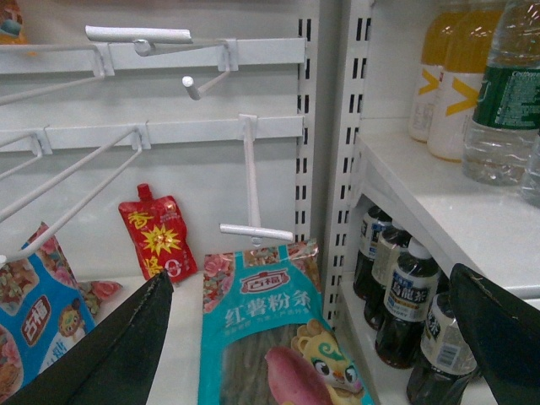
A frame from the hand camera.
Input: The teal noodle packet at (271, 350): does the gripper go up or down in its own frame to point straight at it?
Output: Go down.
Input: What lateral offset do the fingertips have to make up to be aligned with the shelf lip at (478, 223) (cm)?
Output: Estimate: 17.1 centimeters to the right.
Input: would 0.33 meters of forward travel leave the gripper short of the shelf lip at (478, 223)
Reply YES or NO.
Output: NO
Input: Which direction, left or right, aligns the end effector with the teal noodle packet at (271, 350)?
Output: Pretty sure it's left.
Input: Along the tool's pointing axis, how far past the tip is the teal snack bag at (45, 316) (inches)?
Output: 5.9 inches from the fingertips.
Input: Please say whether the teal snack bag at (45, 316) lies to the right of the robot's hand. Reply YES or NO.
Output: NO
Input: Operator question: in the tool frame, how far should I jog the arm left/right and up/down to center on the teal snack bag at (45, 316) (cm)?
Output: Move the gripper 22.8 centimeters to the left and 17.9 centimeters down.
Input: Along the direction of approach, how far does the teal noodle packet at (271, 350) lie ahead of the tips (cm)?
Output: Approximately 19.0 centimeters.
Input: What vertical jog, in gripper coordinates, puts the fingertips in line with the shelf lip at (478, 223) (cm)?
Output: For the arm to point straight at the shelf lip at (478, 223), its up/down shift in the gripper's frame is 9.1 centimeters down.
